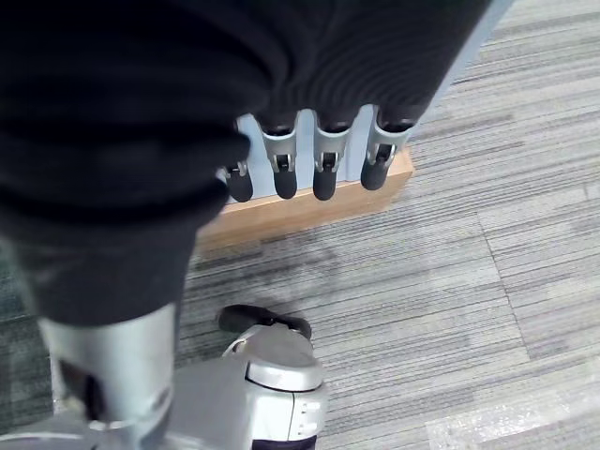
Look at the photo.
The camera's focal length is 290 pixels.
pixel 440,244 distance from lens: 0.559 meters
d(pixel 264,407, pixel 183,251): 0.196 meters
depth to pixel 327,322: 0.553 meters
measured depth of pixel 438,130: 0.606 meters
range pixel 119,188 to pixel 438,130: 0.676 meters
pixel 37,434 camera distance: 0.158 meters
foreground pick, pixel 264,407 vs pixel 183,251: pixel 183,251
